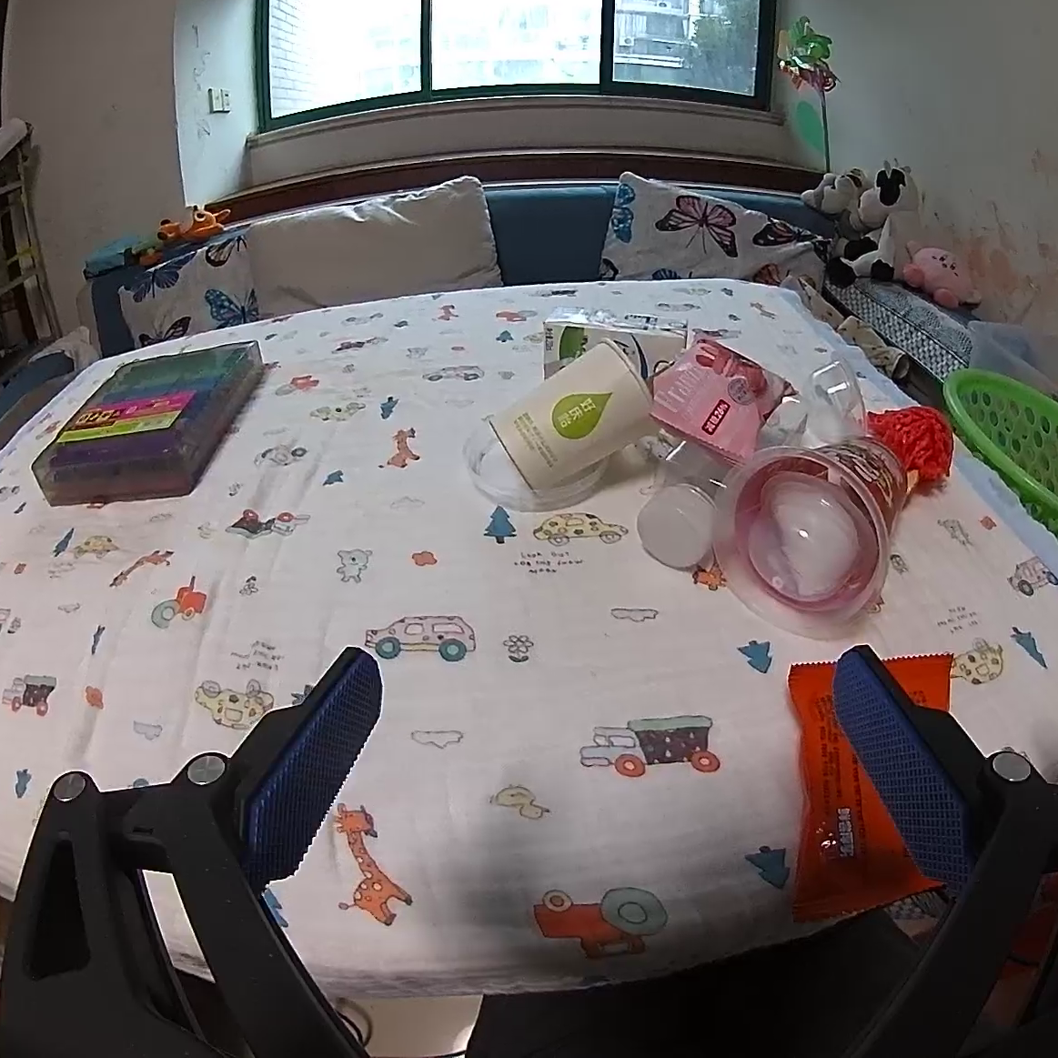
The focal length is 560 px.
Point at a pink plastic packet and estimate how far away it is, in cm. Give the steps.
Position in the image: (717, 398)
Edges: (665, 369), (762, 424)
Apparent span = sqrt((762 - 665)^2 + (424 - 369)^2) = 112 px
Physical span: about 5.9 cm
Depth = focal length * physical span / apparent span = 560 * 5.9 / 112 = 29.5 cm
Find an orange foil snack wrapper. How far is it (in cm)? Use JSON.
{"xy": [853, 867], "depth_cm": 15.4}
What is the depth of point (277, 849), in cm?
6.0
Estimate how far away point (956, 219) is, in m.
1.114
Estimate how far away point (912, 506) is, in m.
0.341
